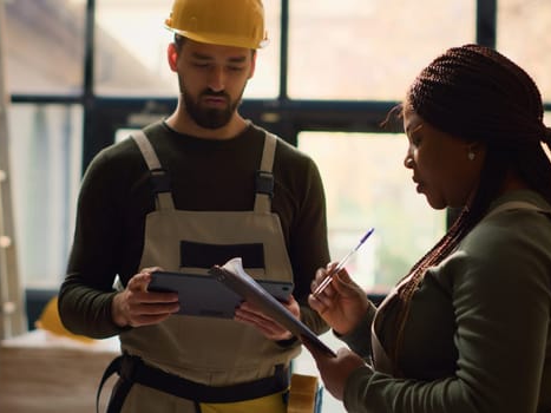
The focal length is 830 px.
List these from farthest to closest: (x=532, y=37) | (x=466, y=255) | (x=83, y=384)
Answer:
1. (x=532, y=37)
2. (x=83, y=384)
3. (x=466, y=255)

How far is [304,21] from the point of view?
4155mm

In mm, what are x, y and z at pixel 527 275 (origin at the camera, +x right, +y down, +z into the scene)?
(314, 86, 1033)

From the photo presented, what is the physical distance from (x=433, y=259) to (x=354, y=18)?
120 inches

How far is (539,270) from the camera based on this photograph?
41.1 inches

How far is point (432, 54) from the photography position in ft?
13.4

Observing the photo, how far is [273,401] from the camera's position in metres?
1.75

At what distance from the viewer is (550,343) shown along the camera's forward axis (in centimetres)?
111

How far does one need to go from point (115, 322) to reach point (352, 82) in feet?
8.88

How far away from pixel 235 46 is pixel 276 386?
74cm

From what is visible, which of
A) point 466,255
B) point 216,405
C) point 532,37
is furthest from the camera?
point 532,37

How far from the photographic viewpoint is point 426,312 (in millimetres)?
1135

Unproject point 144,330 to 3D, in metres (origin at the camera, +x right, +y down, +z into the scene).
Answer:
(-0.27, 0.26, 1.72)

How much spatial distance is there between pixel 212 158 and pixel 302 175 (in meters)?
0.21

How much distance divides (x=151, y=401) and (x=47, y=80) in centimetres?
302

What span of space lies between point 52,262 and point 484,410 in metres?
3.67

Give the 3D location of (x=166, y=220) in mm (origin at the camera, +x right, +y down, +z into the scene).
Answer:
(-227, 28, 1742)

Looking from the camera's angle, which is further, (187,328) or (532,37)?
(532,37)

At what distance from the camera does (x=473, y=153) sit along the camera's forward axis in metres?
1.19

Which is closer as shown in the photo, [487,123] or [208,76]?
[487,123]

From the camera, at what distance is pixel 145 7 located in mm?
4309

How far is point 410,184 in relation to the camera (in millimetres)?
4105

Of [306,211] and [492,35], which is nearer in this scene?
[306,211]
